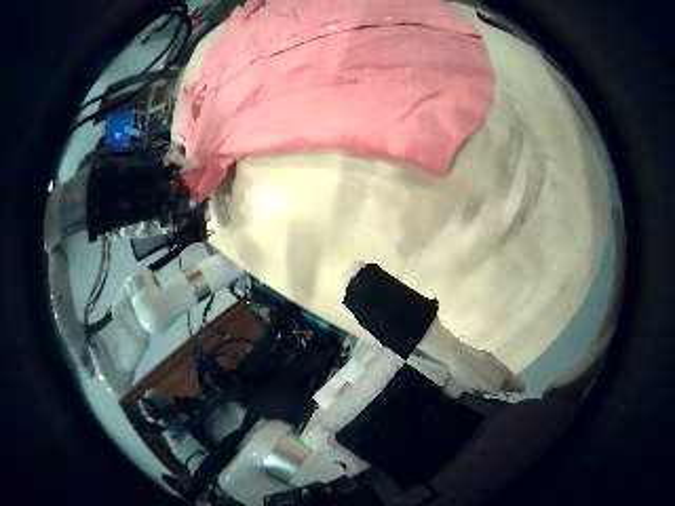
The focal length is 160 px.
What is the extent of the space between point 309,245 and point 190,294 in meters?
0.330

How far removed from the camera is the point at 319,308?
290 mm

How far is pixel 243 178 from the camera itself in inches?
9.78

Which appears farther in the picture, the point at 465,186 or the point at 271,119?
the point at 271,119

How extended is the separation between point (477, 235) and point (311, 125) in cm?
23.5

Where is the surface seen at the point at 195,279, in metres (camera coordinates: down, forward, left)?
(0.076, 0.312, 0.338)

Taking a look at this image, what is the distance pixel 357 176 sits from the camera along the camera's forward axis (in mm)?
173

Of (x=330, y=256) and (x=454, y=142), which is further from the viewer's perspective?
(x=330, y=256)

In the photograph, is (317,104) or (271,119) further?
(271,119)

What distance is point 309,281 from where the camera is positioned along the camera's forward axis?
272mm

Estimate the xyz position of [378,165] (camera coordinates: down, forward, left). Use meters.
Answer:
(-0.091, 0.158, -0.051)

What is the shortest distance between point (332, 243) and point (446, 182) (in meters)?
0.158

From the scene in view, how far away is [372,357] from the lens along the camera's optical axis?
10.09 inches

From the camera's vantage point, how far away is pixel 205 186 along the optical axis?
0.230 metres

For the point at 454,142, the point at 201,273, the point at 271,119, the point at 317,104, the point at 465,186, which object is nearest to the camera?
the point at 454,142

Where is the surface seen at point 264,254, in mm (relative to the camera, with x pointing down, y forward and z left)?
(11, 298, 132)

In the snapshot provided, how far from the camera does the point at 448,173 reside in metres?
0.130

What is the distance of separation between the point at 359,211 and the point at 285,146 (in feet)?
0.444

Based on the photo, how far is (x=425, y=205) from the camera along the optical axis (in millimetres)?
153

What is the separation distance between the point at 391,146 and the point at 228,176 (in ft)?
0.975

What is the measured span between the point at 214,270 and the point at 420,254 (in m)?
0.457

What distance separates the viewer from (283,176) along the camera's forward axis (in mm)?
214

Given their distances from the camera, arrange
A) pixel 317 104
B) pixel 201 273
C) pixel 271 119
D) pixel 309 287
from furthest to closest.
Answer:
pixel 201 273 → pixel 309 287 → pixel 271 119 → pixel 317 104
